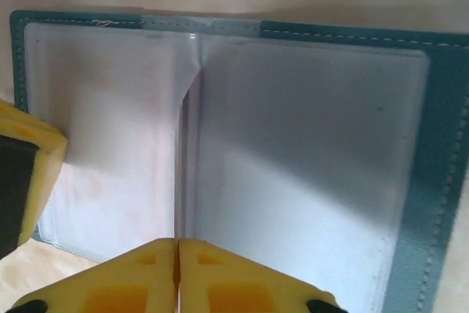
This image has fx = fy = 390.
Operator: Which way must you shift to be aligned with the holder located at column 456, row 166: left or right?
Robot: right
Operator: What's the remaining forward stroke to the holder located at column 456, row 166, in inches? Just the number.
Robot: 1.0
